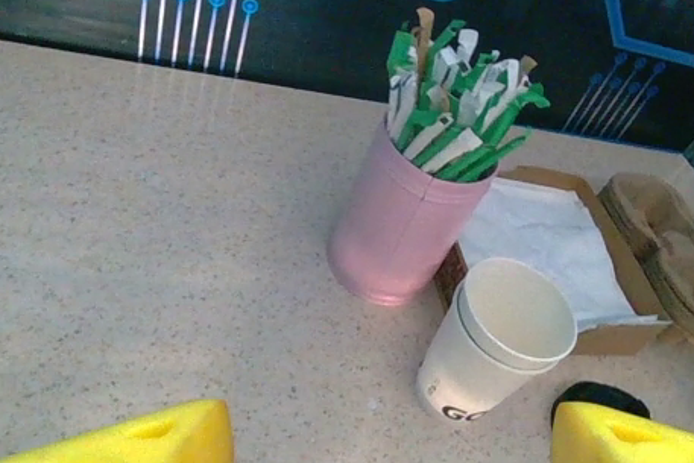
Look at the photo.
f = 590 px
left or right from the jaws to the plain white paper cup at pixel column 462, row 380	right
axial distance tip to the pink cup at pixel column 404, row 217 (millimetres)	347
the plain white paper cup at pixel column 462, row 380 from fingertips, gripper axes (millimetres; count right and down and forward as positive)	51, 225, 258
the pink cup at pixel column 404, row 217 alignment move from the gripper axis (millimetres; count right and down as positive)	10, 140
